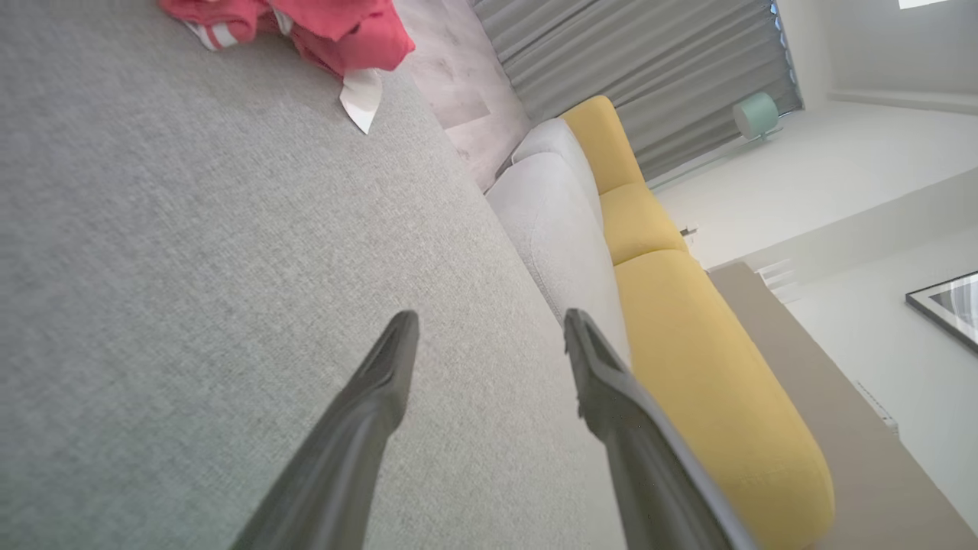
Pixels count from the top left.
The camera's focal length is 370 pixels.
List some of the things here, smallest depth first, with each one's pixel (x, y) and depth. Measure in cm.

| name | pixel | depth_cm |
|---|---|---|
| red cloth | [338, 37] | 19.0 |
| yellow and gray sofa | [574, 200] | 117.2 |
| light green lamp | [756, 117] | 267.7 |
| gray curtain | [674, 72] | 311.0 |

